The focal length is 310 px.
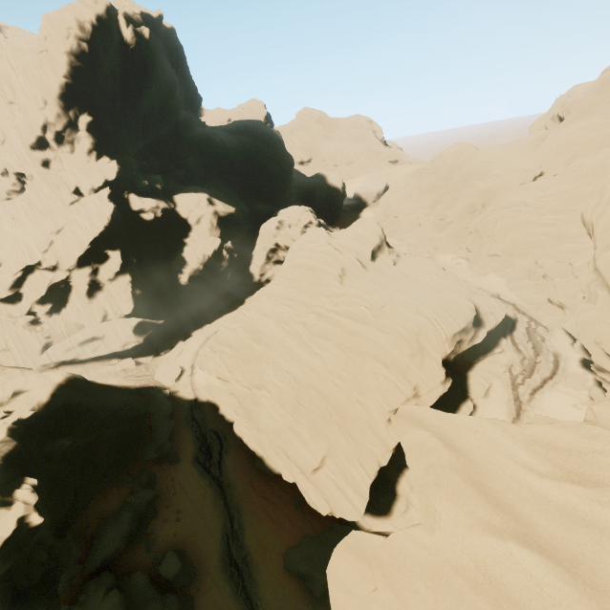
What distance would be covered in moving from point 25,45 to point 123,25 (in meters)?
16.4

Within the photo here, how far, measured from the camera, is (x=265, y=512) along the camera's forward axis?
26.0 metres

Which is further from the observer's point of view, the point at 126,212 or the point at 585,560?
the point at 126,212

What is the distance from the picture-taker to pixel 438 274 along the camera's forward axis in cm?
3460

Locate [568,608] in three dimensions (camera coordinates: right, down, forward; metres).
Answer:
(3.62, 4.18, 4.21)

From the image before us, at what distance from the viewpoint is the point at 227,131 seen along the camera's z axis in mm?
67865

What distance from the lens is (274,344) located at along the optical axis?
29.2 meters

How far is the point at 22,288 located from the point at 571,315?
64647mm

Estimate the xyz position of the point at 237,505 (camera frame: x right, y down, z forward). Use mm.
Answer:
(-5937, 17621, 26923)

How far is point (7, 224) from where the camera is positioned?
152 ft

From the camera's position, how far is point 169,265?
4706 centimetres

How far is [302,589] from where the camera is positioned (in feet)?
74.0

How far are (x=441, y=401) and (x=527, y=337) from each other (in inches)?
493

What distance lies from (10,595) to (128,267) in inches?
1415

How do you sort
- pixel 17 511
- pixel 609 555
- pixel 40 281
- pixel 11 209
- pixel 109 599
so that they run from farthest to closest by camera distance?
pixel 11 209 > pixel 40 281 > pixel 109 599 > pixel 17 511 > pixel 609 555

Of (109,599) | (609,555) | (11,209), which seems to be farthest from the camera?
(11,209)

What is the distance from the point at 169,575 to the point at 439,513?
1003 inches

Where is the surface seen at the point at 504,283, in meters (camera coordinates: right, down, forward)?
(26.50, -2.87, 40.69)

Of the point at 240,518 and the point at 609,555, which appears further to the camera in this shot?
the point at 240,518

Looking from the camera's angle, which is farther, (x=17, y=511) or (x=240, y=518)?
(x=240, y=518)

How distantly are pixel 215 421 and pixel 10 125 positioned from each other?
54.5 metres

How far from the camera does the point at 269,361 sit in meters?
28.3

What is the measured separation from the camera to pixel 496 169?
154 ft
